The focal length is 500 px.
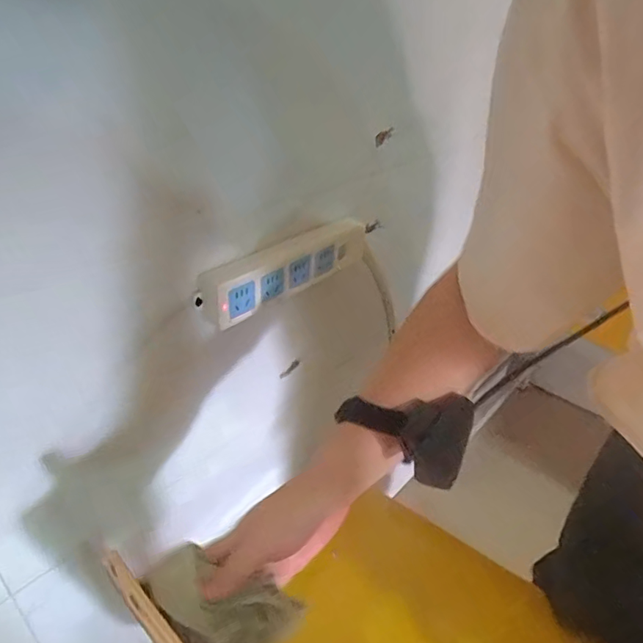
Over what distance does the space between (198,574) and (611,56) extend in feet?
1.29

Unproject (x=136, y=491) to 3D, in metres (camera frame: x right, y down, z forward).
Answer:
(-0.207, 0.189, 0.559)

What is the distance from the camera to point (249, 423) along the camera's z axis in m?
0.68

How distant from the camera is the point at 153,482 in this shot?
22.65 inches

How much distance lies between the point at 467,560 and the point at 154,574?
1.700 feet

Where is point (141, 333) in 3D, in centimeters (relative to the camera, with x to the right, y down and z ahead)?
(-17.4, 1.2, 48.6)

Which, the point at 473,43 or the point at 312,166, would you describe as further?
the point at 473,43

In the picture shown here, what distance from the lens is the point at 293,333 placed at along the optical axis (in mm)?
658

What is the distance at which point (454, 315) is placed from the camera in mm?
408

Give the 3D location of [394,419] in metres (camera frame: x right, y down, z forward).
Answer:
(0.057, 0.077, 0.394)

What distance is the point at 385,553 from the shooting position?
71.3cm

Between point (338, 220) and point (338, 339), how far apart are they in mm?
187

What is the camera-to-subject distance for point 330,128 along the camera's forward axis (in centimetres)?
55.2

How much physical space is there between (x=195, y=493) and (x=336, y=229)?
0.38 metres

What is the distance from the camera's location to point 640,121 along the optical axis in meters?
0.20

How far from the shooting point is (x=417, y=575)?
0.70 metres

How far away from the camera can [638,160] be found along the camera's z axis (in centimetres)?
20.7

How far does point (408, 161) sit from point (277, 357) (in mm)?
320

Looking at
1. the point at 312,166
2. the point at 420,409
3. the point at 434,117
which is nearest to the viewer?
the point at 420,409

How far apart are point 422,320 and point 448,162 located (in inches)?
16.44

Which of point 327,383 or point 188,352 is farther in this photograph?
point 327,383

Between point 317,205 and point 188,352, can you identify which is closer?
point 188,352

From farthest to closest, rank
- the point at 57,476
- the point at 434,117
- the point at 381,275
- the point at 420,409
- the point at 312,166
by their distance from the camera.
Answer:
the point at 381,275, the point at 434,117, the point at 312,166, the point at 57,476, the point at 420,409
